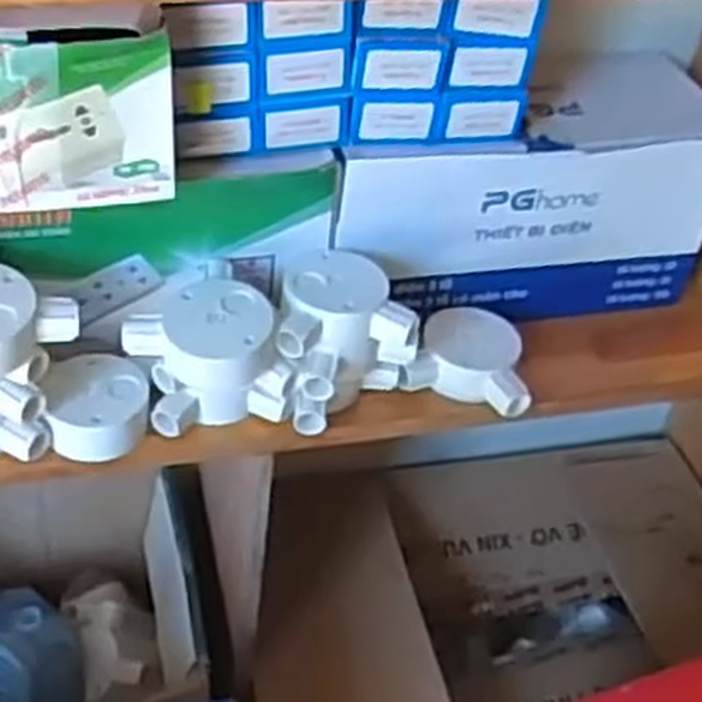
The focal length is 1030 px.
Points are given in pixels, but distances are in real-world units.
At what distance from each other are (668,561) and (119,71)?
68.8 centimetres

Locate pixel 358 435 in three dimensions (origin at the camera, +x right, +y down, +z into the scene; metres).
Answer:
(0.004, 0.054, 0.668)

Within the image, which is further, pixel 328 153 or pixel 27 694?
pixel 27 694

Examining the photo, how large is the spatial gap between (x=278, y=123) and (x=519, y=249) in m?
0.201

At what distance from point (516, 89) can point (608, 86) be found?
0.128 m

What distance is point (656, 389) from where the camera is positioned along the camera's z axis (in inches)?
29.06

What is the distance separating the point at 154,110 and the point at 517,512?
631 millimetres

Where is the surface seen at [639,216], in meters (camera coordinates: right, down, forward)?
(0.204, -0.096, 0.739)

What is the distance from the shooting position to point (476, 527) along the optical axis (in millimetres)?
1023

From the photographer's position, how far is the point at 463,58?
2.034 ft

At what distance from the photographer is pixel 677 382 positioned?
740mm

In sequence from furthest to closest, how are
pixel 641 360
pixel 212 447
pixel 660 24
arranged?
pixel 660 24 > pixel 641 360 > pixel 212 447

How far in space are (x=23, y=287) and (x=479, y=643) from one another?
611mm

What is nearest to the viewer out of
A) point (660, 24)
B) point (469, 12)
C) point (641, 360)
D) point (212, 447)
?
point (469, 12)

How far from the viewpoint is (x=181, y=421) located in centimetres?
63.5

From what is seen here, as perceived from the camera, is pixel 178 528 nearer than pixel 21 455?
No

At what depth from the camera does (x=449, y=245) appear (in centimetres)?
70.6

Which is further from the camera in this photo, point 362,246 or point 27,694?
point 27,694

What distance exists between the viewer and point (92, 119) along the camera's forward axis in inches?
20.70

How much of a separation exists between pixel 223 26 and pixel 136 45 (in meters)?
0.064

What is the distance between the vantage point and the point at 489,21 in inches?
23.70

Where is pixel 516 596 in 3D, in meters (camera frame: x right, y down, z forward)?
(0.157, 0.234, 1.010)

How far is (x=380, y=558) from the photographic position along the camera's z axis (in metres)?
0.914
